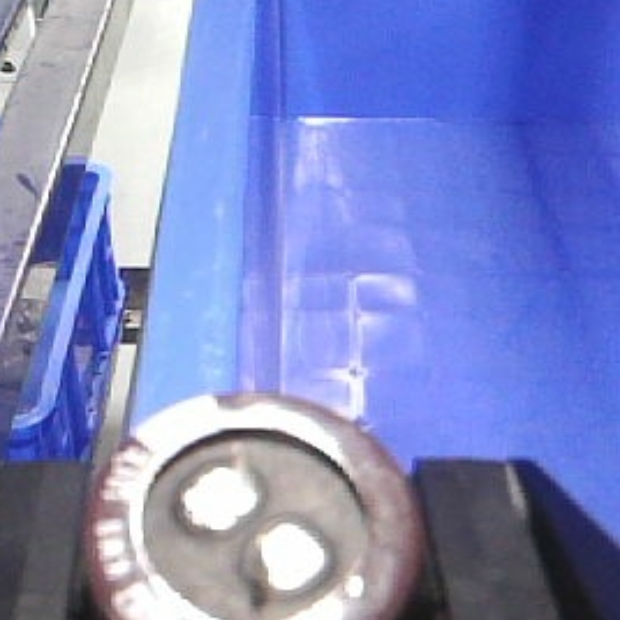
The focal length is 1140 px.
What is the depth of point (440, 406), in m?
0.413
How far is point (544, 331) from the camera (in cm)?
44.4
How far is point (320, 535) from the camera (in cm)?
9.8
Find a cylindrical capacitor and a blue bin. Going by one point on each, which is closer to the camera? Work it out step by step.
Cylindrical capacitor: at (253, 526), depth ~ 9.8 cm
Blue bin: at (602, 190), depth ~ 52.2 cm
Depths: 9.8 < 52.2
Closer to the camera: cylindrical capacitor
